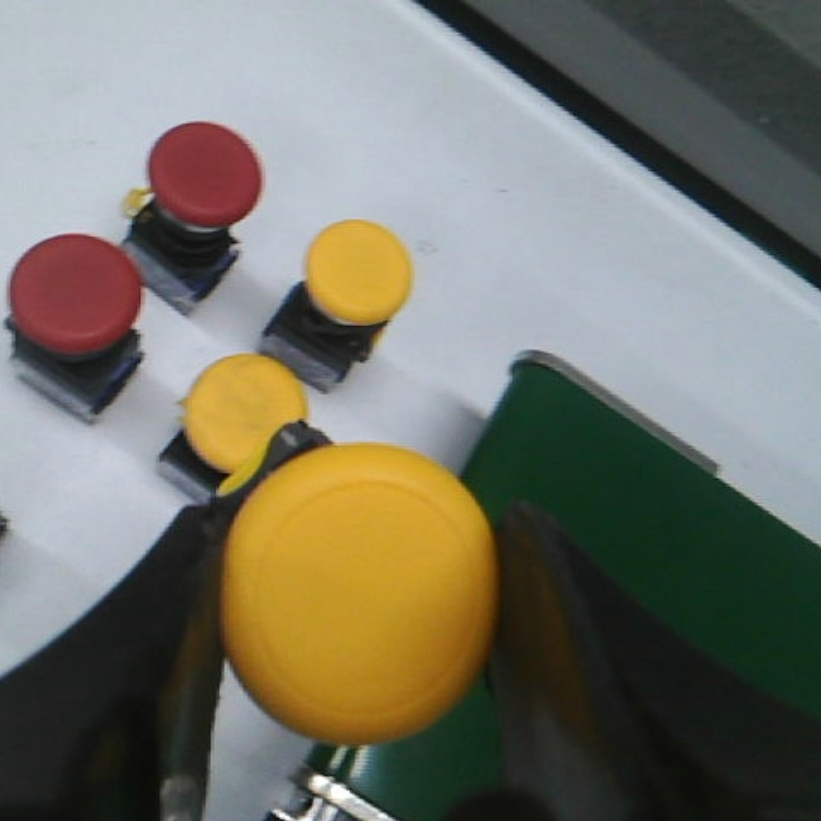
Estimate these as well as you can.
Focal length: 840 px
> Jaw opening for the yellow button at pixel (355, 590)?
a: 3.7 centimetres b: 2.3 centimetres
a
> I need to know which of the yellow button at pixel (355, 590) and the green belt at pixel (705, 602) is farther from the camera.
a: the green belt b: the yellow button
a
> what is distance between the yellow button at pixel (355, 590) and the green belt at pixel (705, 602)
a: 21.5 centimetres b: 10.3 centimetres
a
